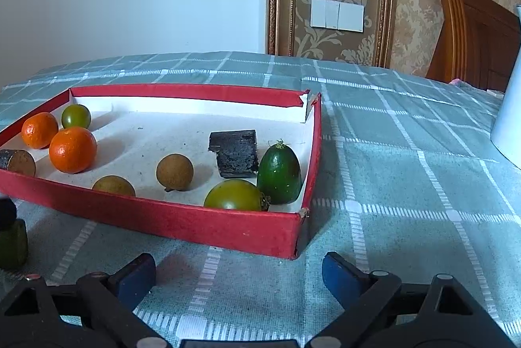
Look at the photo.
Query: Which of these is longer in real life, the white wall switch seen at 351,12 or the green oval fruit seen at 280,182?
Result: the white wall switch
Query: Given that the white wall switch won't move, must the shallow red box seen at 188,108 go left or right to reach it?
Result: right
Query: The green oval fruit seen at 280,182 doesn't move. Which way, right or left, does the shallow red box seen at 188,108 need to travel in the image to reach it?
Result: right
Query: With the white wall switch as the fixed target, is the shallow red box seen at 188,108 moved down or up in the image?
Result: up
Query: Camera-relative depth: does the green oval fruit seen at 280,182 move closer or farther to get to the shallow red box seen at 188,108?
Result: farther
